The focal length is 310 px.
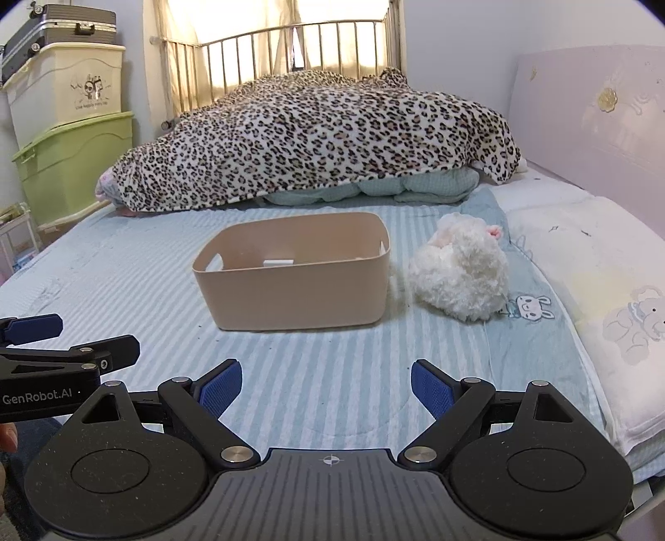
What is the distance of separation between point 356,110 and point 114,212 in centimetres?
107.1

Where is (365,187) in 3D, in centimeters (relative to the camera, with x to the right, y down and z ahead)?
(11.0, -32.5, 92.9)

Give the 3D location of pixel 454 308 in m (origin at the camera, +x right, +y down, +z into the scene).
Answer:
(0.186, 0.024, 0.442)

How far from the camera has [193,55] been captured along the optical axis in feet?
5.180

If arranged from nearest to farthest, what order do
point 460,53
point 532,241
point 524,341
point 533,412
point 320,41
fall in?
point 533,412, point 524,341, point 532,241, point 460,53, point 320,41

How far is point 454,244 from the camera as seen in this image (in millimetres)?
434

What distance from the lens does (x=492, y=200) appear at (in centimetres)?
76.1

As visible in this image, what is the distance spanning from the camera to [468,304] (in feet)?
1.401

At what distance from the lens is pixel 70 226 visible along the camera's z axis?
1036mm

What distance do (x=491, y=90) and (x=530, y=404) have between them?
5.462ft

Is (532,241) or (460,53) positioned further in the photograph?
(460,53)

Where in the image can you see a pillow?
(603, 300)

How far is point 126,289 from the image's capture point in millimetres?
588

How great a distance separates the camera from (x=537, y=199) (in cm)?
69.9

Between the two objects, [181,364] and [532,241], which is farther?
[532,241]

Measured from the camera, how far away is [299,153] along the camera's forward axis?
2.756 ft

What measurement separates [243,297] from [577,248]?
60.7cm

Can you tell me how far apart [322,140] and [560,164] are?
851 millimetres
